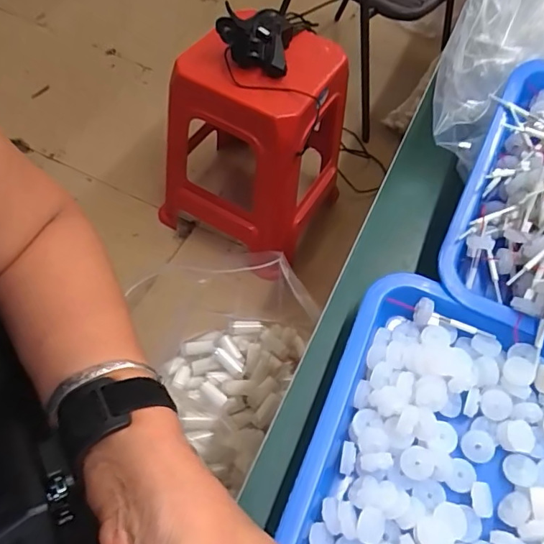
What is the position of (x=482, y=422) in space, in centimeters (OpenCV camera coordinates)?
(15.0, 10.7, 34.4)

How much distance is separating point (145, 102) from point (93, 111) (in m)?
0.223

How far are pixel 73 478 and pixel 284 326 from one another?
49.9 centimetres

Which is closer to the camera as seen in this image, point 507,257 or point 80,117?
point 507,257

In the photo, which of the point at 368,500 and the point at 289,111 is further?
the point at 289,111

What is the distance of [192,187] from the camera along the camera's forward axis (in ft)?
3.759

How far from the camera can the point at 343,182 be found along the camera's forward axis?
4.645 feet

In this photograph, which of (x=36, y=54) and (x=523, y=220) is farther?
(x=36, y=54)

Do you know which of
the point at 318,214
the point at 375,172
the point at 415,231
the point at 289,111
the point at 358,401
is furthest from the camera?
the point at 375,172

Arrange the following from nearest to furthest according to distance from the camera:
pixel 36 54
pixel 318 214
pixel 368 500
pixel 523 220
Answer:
pixel 368 500
pixel 523 220
pixel 318 214
pixel 36 54

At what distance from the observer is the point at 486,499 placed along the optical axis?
0.315 meters

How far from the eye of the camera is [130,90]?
1.659 metres

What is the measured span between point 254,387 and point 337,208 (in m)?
0.857

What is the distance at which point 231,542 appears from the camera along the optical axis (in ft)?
0.708

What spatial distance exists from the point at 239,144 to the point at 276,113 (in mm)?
552

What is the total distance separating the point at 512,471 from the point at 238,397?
0.394 meters

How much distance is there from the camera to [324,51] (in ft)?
3.308

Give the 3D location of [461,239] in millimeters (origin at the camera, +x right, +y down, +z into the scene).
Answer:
(151, -26, 382)

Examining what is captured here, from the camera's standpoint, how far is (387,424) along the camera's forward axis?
1.087 feet

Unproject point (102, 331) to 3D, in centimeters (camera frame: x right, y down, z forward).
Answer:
(-10.1, 3.5, 28.4)

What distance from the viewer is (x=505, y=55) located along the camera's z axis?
45.2cm

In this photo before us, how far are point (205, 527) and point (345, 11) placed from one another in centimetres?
211.1

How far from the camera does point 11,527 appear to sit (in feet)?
0.720
